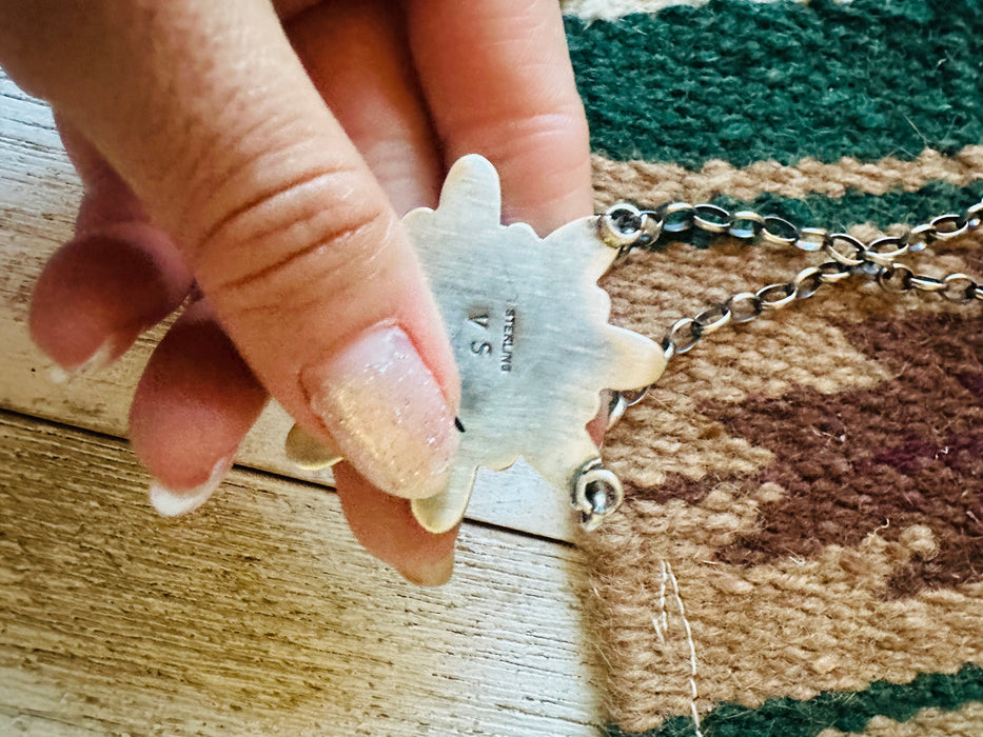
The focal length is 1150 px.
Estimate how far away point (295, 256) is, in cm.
9.6
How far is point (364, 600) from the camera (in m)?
0.129
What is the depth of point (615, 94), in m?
0.140
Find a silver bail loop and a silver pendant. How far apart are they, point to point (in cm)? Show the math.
Silver bail loop: pixel (596, 494), depth ~ 11.3 cm
Silver pendant: pixel (521, 344), depth ~ 11.3 cm
Difference in the image plane ~ 1.6 cm
Depth difference = 11.3 - 11.3 = 0.0 cm
Total distance = sqrt(difference in the image plane**2 + depth difference**2) = sqrt(1.6**2 + 0.0**2) = 1.6 cm
